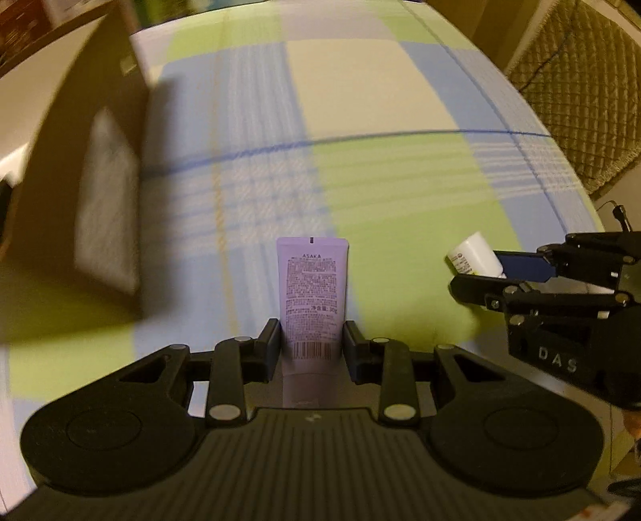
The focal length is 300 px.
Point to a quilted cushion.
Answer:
(580, 88)

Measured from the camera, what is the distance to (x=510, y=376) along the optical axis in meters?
0.07

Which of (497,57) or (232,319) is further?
(497,57)

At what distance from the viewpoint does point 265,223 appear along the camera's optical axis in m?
0.20

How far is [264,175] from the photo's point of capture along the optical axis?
0.21 meters

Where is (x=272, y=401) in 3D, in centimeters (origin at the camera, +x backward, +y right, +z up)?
(-14.8, -2.2, -8.1)

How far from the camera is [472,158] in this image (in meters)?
0.23

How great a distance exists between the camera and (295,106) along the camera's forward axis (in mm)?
240

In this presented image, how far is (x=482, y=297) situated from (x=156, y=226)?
218 mm

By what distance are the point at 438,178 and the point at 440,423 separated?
205 millimetres

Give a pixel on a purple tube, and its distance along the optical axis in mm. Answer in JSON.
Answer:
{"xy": [313, 292], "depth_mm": 154}

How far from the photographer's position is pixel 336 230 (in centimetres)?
19.6

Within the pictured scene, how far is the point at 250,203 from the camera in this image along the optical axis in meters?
0.20

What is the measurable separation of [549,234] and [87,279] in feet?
1.09

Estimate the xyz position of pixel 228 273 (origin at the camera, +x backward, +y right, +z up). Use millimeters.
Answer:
(-181, -53, -12)

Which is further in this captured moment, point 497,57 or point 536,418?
point 497,57

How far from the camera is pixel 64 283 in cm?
8.9

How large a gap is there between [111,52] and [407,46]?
0.33m

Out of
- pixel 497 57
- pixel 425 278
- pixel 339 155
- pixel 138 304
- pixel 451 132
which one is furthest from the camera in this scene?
pixel 497 57
